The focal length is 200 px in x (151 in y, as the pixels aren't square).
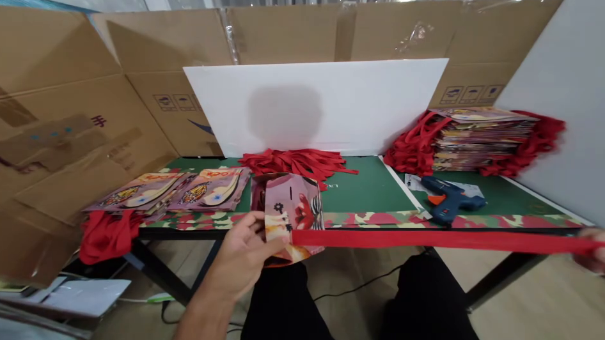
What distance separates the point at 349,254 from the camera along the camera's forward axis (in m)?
1.131

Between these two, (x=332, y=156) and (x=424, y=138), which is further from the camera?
(x=332, y=156)

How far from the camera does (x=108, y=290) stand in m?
0.792

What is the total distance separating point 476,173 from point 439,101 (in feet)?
1.179

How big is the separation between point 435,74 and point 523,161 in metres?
0.427

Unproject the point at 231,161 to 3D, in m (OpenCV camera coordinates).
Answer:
(-0.290, -0.047, 0.842)

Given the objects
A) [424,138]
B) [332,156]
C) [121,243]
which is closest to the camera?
[121,243]

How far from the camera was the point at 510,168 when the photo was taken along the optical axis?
2.060 feet

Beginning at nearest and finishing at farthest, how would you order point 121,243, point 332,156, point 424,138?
point 121,243, point 424,138, point 332,156

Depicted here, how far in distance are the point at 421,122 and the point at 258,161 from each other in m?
0.587

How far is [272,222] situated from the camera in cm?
30.4

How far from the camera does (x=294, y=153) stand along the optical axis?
777 mm

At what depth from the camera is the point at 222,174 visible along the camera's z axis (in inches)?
27.44

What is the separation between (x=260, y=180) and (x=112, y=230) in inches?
17.92

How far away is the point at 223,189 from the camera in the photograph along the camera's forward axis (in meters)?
0.624

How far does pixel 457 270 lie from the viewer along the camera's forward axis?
1.060m

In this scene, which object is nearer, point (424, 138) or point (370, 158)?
point (424, 138)

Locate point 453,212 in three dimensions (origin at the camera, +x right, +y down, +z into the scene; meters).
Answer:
(0.357, 0.132, 0.497)

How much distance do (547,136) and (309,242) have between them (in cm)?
75.8

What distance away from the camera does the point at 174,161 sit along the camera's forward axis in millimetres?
860

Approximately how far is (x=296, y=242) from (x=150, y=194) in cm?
52.9

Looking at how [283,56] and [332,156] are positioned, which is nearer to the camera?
[283,56]

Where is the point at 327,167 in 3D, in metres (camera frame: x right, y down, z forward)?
(0.087, -0.014, 0.726)
